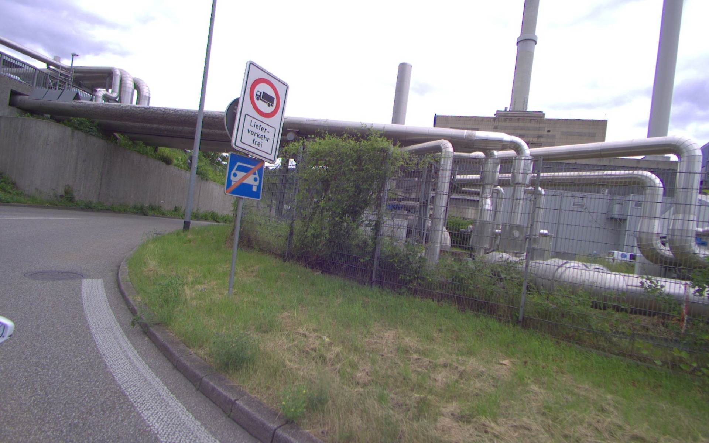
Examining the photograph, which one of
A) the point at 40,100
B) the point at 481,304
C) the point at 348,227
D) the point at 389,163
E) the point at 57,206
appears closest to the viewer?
the point at 481,304

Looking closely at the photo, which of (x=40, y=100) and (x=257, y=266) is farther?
(x=40, y=100)

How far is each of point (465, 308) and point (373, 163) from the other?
3.02 m

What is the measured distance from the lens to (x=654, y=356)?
4.88 metres

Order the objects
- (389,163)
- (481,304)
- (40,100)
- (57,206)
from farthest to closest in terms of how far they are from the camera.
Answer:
(40,100)
(57,206)
(389,163)
(481,304)

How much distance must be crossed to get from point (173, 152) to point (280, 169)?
28.4 meters

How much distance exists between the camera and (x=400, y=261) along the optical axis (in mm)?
6514

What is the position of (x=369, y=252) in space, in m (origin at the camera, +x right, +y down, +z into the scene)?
(0.25, 0.38, 6.88)

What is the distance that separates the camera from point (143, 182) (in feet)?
84.1

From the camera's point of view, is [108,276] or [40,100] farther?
[40,100]

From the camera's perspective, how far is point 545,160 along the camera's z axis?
218 inches

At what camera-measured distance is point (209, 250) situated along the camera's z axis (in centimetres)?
999

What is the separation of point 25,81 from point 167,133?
27.6ft

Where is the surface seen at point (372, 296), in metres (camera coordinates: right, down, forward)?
(0.27, 1.04, 6.06)

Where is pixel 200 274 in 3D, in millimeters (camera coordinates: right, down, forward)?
(-2865, 773, 6717)

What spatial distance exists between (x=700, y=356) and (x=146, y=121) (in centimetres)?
2328

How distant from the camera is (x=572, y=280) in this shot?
290 inches

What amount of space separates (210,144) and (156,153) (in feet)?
23.6

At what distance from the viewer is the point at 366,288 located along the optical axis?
6.63 meters

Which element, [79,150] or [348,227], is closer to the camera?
[348,227]

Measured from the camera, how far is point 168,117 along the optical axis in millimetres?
18722

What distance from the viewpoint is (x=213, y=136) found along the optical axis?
20.7 meters

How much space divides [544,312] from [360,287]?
3.04m
